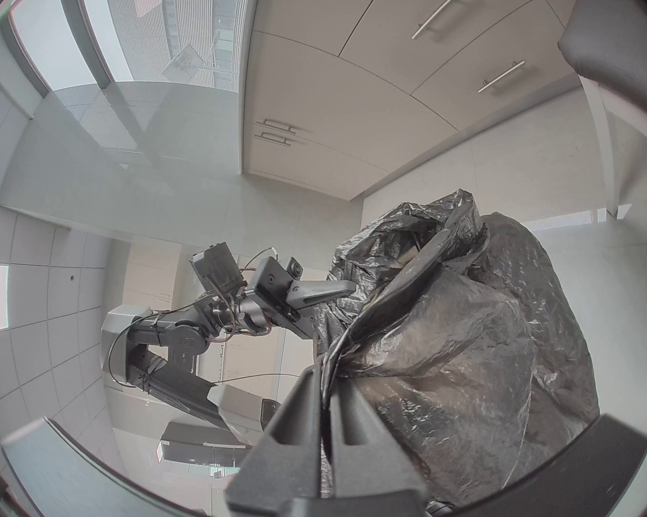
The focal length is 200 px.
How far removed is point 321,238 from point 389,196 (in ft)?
1.436

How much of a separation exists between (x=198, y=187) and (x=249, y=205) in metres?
0.291

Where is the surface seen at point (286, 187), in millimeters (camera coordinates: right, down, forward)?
(-206, -396, 1090)

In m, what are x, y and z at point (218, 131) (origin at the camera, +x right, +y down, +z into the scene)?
(-0.592, -0.719, 0.954)

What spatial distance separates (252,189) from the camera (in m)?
1.019

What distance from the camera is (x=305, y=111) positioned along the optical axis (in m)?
0.579

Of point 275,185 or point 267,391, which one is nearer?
point 275,185

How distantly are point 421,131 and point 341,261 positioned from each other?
642 mm

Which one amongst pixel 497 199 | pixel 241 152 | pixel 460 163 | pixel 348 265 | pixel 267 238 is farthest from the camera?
pixel 267 238

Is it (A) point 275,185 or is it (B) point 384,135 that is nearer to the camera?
(B) point 384,135

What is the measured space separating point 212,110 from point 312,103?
83.7 centimetres

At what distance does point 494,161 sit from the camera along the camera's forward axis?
0.496 meters

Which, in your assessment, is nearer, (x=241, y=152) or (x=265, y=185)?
(x=241, y=152)

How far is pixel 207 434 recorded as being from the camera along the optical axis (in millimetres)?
2032

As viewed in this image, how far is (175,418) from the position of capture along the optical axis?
2034 millimetres

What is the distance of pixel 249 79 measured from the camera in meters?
0.449

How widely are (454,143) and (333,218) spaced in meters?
0.740

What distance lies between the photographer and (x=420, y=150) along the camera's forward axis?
0.666 metres

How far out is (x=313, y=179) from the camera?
1.026 metres

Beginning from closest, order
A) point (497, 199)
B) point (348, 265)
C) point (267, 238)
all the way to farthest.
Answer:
point (348, 265) < point (497, 199) < point (267, 238)

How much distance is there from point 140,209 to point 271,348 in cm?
207.9

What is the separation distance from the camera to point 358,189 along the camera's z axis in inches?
42.19

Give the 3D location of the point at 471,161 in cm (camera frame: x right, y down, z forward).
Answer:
(52.4, -34.4, 58.2)
